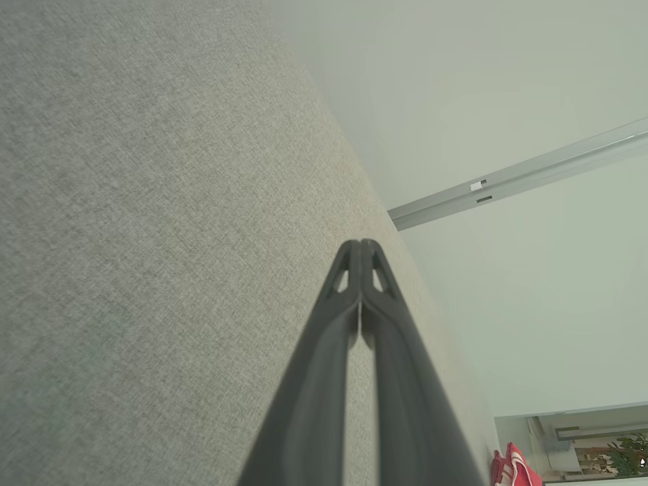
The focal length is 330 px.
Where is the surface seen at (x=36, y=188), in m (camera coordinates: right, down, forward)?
(-0.109, -0.021, 0.129)

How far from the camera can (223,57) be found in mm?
246

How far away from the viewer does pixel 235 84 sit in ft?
0.807

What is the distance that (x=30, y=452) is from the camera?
0.112 metres

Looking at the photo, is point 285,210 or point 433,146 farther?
point 433,146

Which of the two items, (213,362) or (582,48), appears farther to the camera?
(582,48)

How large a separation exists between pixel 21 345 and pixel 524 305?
3.366 feet

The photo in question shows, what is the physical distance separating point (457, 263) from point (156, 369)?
0.836 metres

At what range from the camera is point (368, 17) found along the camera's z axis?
0.576 metres

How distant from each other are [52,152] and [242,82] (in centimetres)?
15.6

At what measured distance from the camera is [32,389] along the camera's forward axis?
0.380ft

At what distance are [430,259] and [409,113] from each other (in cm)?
40.0

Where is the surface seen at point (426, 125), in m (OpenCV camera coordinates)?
(0.215, -0.246, 0.664)

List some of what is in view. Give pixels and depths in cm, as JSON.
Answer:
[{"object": "garment", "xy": [514, 469], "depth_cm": 48.6}]

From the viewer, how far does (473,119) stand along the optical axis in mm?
630

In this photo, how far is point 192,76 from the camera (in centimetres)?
21.1

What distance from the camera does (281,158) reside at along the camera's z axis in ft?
0.875

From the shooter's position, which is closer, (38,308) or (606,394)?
(38,308)
